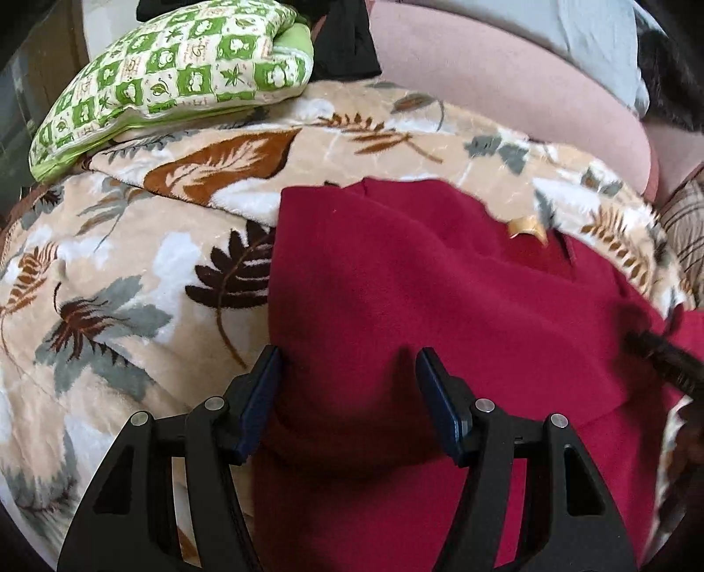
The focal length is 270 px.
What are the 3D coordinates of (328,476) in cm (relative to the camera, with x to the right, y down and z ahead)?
(-0.9, 8.5, 10.1)

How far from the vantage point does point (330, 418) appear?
0.10 metres

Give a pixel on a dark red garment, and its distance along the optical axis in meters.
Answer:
(440, 308), 0.127 meters

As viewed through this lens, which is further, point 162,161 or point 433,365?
point 162,161

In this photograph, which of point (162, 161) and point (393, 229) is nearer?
point (393, 229)

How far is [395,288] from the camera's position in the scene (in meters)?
0.13

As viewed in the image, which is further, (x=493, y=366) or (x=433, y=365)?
(x=493, y=366)

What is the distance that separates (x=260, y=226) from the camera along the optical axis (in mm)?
182

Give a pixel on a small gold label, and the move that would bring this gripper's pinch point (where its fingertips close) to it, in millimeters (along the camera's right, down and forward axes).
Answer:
(526, 229), offset (148, -83, 56)

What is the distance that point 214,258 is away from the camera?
0.539ft

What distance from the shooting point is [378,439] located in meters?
0.10

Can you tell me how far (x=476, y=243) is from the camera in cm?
16.5

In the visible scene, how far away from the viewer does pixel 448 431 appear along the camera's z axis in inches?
2.83

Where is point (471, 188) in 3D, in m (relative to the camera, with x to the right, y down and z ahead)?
(0.108, -0.088, 0.211)

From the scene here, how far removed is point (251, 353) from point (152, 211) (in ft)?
0.53

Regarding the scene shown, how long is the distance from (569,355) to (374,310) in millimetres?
128

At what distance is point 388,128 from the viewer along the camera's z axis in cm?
28.8

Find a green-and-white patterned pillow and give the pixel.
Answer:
(175, 74)

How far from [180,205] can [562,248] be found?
1.102 ft

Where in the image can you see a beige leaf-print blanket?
(110,263)

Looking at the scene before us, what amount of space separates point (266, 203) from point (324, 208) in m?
0.06
